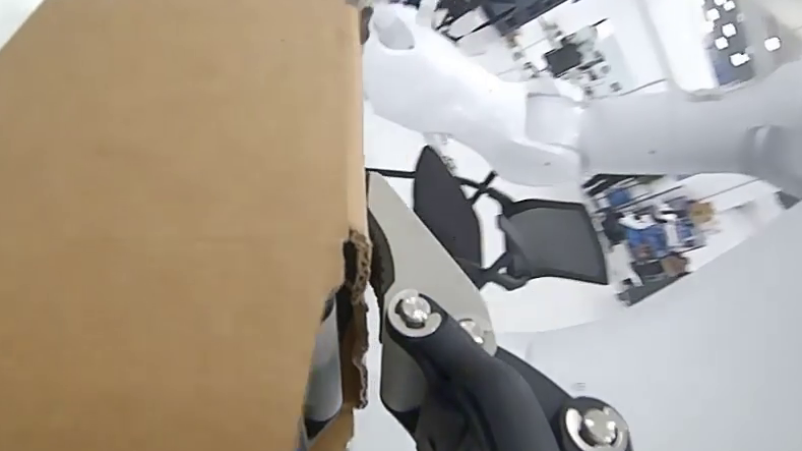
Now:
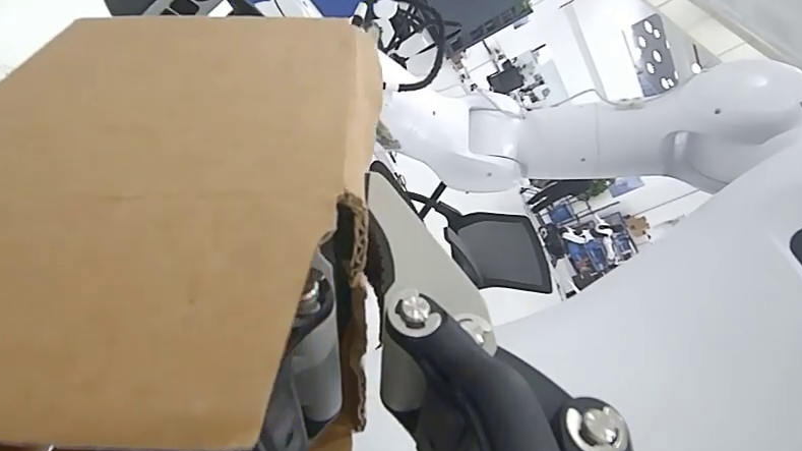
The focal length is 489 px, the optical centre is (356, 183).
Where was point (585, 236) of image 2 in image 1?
[645, 221]
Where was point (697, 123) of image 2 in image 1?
[781, 118]
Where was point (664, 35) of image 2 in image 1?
[737, 7]
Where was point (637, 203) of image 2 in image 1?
[703, 187]
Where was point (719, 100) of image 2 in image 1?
out of view
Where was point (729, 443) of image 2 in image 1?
out of view
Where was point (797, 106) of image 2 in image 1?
out of view
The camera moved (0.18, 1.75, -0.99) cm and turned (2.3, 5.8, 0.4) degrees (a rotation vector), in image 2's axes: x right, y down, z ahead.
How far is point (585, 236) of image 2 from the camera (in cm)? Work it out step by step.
Same point in image 1: (645, 221)
Lens distortion: small
With the camera's turn undone = (645, 221) rotated by (-2.3, -5.8, -0.4) degrees = (583, 237)
Disparity in x = 583 − 585 = -2 px, too small to triangulate
Depth by eye ≈ 556.6 cm
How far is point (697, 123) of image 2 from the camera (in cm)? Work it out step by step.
Same point in image 1: (781, 118)
Lens distortion: too large to triangulate
Depth by eye ≈ 46.8 cm
